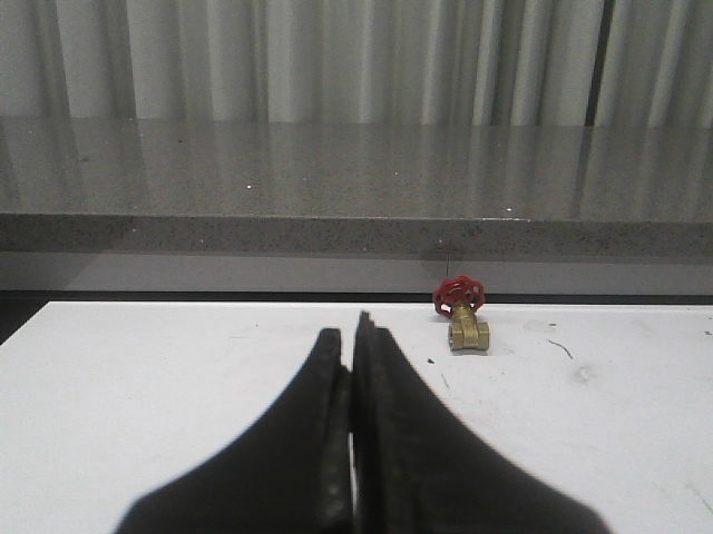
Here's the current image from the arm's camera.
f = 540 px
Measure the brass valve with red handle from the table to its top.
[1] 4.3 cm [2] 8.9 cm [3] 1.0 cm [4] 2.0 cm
1
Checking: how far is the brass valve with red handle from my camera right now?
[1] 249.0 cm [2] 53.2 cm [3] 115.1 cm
2
